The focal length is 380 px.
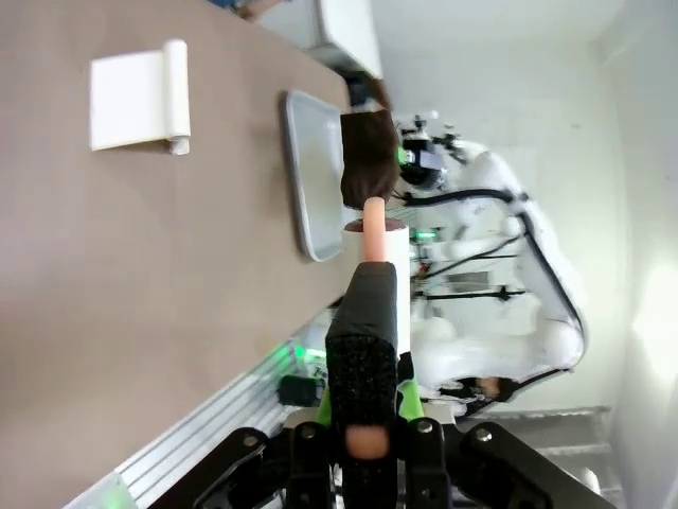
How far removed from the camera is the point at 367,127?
22.88 inches

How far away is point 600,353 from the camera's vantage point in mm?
3312

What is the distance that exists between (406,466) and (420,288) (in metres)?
2.66

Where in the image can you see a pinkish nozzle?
(373,242)

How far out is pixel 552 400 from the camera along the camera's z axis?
11.967 ft

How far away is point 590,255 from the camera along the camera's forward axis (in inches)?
125.69

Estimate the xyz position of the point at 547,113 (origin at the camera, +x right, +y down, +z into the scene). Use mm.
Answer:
(1985, -1393, 3103)

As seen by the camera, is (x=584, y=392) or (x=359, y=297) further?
(x=584, y=392)

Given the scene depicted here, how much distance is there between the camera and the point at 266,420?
857 mm

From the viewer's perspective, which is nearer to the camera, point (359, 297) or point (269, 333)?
point (359, 297)

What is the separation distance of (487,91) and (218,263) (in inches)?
142.27

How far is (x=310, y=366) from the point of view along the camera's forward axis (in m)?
1.02

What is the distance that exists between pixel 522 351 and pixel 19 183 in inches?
38.87

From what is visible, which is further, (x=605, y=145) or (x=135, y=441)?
(x=605, y=145)

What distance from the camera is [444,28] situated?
2948 mm

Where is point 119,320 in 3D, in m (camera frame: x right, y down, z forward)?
(-0.239, 0.066, 0.369)

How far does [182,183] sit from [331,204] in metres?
0.50

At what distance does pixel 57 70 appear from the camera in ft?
0.93
